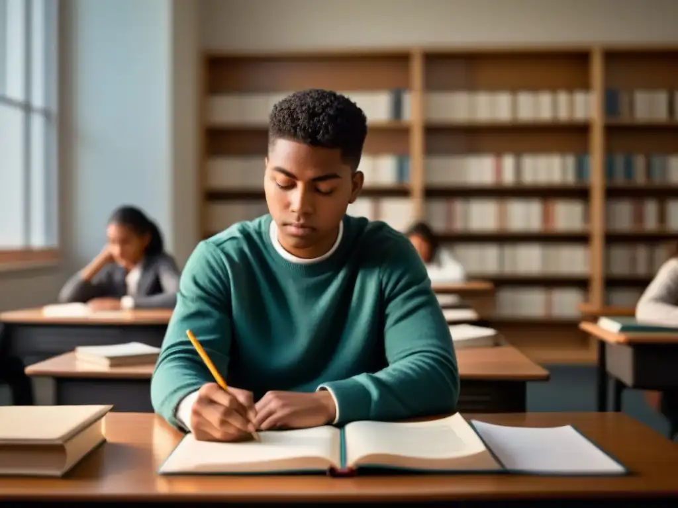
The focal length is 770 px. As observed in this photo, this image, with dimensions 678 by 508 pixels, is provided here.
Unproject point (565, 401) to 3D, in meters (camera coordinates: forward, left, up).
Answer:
(4.50, -1.31, -0.86)

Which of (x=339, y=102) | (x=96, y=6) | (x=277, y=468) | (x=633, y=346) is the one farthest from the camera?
(x=96, y=6)

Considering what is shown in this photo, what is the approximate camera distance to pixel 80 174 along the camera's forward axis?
5242 millimetres

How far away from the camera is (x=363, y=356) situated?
1418mm

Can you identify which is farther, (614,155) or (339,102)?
(614,155)

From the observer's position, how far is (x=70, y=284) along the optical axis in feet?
13.1

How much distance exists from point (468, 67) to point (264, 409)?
5321 mm

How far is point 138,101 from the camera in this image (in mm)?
5203

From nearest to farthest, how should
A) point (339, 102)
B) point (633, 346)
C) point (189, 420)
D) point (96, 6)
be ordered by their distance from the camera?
point (189, 420) → point (339, 102) → point (633, 346) → point (96, 6)

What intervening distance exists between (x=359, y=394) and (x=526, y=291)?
15.9 feet

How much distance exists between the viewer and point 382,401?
46.8 inches

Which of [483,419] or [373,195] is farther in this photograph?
[373,195]

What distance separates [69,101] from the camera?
523 centimetres

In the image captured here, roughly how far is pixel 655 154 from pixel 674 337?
11.9 feet

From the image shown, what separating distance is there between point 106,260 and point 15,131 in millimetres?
1354

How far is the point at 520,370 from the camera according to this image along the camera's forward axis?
1.91m

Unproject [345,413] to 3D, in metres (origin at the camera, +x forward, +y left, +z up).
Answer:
(1.15, -0.01, -0.24)

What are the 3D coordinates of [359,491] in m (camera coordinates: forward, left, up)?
(0.88, -0.02, -0.27)

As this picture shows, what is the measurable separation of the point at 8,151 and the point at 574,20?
420cm

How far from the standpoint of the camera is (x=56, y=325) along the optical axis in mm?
3041

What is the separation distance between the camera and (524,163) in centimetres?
576

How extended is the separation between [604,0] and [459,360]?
480 centimetres

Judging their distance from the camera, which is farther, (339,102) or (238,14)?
(238,14)
